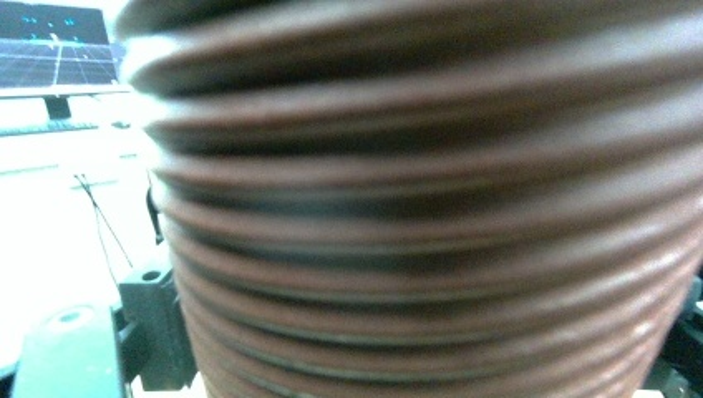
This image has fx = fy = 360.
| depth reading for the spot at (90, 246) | 1.35 m |
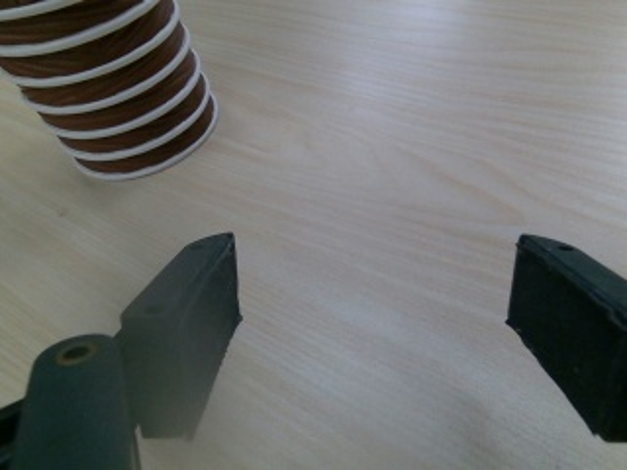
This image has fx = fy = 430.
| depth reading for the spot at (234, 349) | 0.16 m |
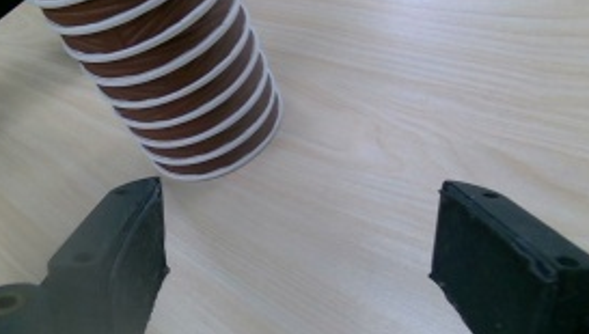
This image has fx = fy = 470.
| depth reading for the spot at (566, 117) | 0.22 m |
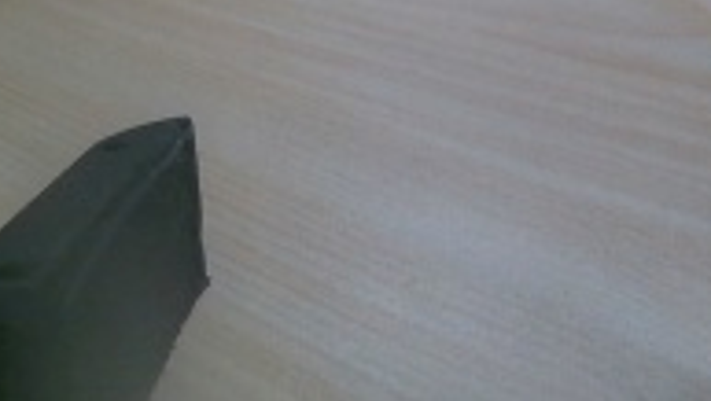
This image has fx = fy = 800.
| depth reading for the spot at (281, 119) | 0.18 m |
